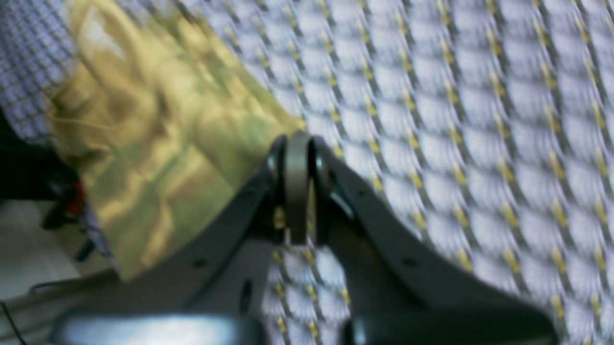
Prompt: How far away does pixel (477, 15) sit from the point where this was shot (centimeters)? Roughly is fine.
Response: 17 cm

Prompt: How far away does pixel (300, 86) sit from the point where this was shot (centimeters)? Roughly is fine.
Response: 21 cm

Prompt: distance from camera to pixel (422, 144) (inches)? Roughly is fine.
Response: 7 in

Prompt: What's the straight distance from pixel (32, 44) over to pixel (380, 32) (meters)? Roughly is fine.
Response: 0.42 m

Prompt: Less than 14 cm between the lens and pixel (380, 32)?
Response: No

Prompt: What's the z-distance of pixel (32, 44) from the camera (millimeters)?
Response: 322 mm

